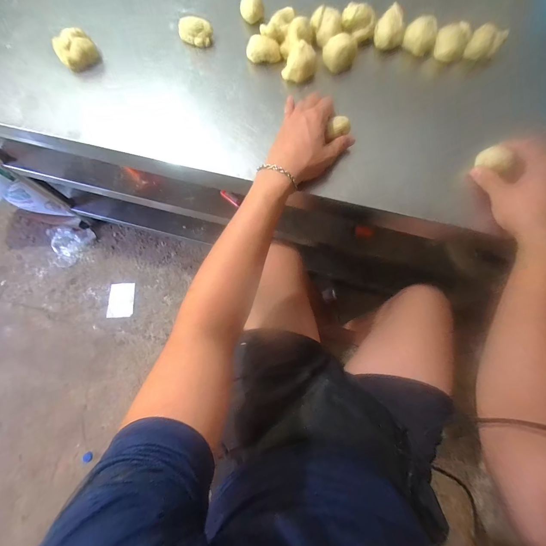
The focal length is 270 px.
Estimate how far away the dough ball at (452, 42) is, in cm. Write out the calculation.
Edge pixels: (459, 21), (445, 63)
Real size ≈ 7.6 cm
Size in pixels = √((459 - 445)² + (63 - 21)²) = 44 px
Depth = focal length × real size / size in pixels = 270 × 7.6 / 44 = 46.6 cm
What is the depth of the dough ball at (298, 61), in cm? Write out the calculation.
Edge pixels: (298, 40), (298, 84)
Real size ≈ 7.4 cm
Size in pixels = 84 - 40 = 44 px
Depth = focal length × real size / size in pixels = 270 × 7.4 / 44 = 45.4 cm
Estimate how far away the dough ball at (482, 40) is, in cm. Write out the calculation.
Edge pixels: (493, 24), (472, 61)
Real size ≈ 7.2 cm
Size in pixels = √((493 - 472)² + (61 - 24)²) = 43 px
Depth = focal length × real size / size in pixels = 270 × 7.2 / 43 = 45.2 cm
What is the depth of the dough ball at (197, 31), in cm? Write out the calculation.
Edge pixels: (178, 31), (212, 31)
Real size ≈ 6.2 cm
Size in pixels = 212 - 178 = 34 px
Depth = focal length × real size / size in pixels = 270 × 6.2 / 34 = 49.2 cm
